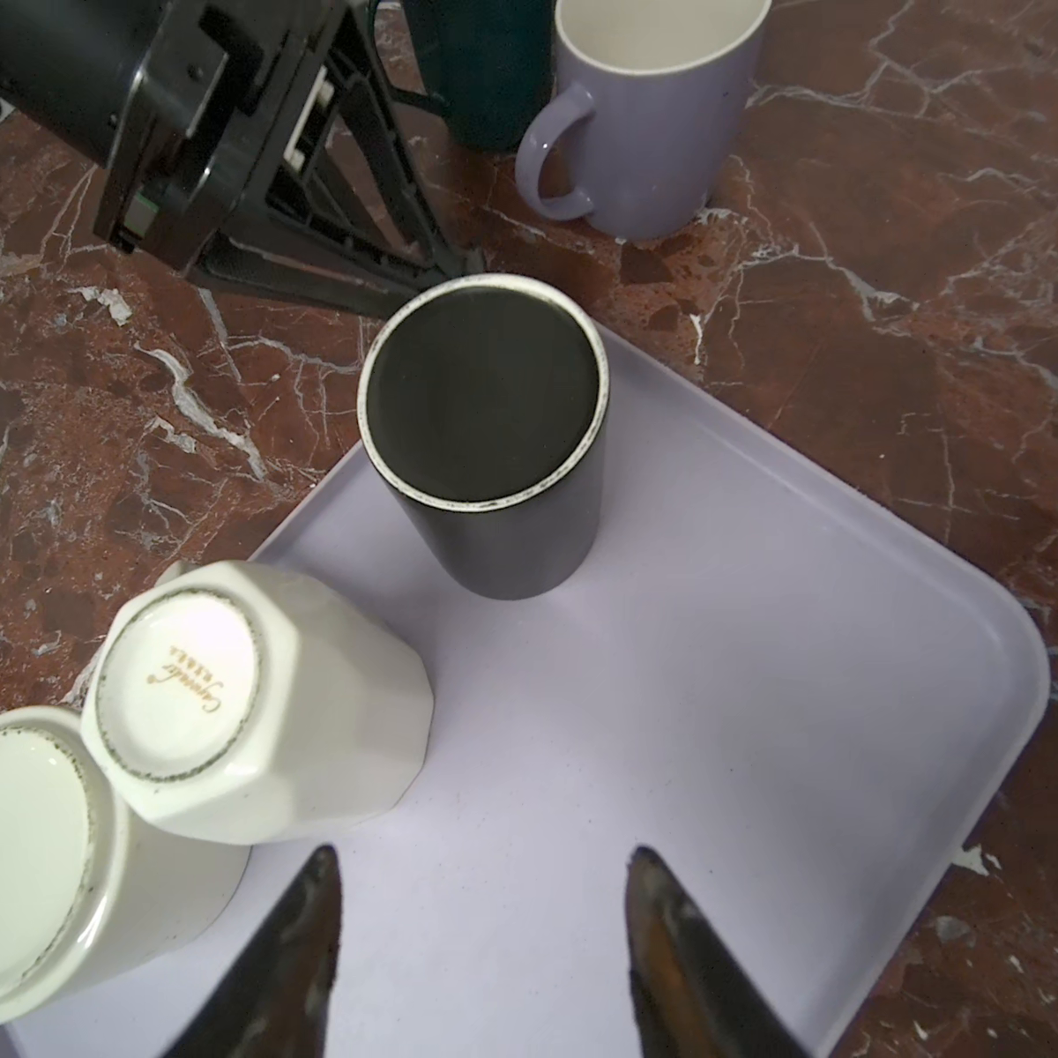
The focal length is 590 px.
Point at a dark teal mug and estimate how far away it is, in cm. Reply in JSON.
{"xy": [482, 41], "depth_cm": 28.7}
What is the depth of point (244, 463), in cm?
30.9
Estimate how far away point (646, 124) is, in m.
0.252
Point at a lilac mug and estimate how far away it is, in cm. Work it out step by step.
Position in the image: (641, 115)
Edges: (556, 82), (736, 129)
Size in the image = sqrt((736 - 556)**2 + (129 - 82)**2) = 186 px
Actual size ~ 8.3 cm
Distance = focal length * actual size / size in the image = 590 * 8.3 / 186 = 26.3 cm
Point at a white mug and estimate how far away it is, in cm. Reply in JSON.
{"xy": [35, 890], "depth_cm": 17.2}
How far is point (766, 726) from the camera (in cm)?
22.8
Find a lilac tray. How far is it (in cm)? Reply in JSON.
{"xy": [764, 699], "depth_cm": 23.1}
